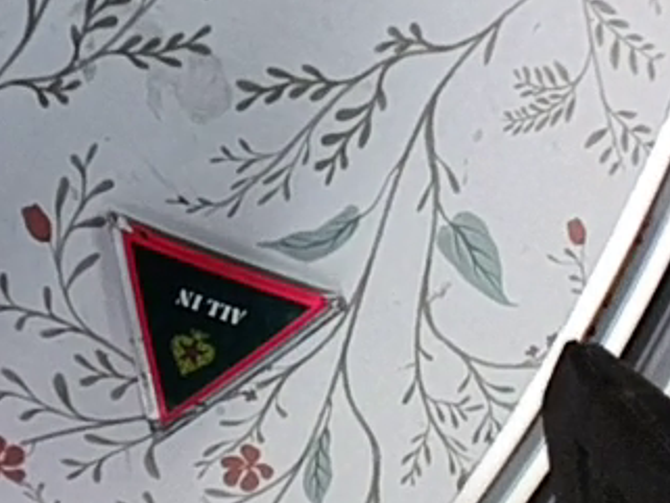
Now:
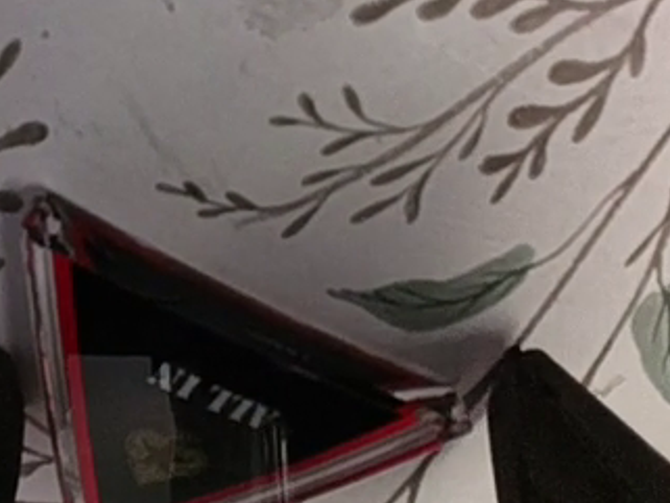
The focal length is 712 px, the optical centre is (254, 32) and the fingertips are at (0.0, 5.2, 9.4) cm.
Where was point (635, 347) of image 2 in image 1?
[448, 262]
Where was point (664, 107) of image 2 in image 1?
[407, 122]
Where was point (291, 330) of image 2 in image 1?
[243, 266]
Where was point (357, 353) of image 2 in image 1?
[282, 276]
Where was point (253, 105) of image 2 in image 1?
[202, 155]
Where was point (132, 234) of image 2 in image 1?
[158, 228]
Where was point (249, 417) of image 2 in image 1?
[230, 317]
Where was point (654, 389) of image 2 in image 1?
[477, 291]
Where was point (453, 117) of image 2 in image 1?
[293, 145]
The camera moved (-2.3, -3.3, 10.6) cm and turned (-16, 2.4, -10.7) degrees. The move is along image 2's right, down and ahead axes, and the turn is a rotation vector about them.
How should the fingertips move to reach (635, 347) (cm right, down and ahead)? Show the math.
Match in image 1: (448, 262)
Lens distortion: too large to triangulate
Depth by eye ~ 9.7 cm
Right of the camera ~ 6.2 cm
Down from the camera ~ 5.1 cm
From the fingertips = (right, down, depth) - fingertips = (6.2, 5.1, 9.7) - (0.0, 5.2, 9.4) = (6.2, -0.1, 0.3) cm
Between the fingers? no
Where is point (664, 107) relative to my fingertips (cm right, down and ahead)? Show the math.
Match in image 1: (407, 122)
Lens distortion: too large to triangulate
Depth by eye ~ 8.7 cm
Right of the camera ~ 5.7 cm
Down from the camera ~ 1.0 cm
From the fingertips = (right, down, depth) - fingertips = (5.7, 1.0, 8.7) - (0.0, 5.2, 9.4) = (5.7, -4.2, -0.7) cm
Between the fingers? no
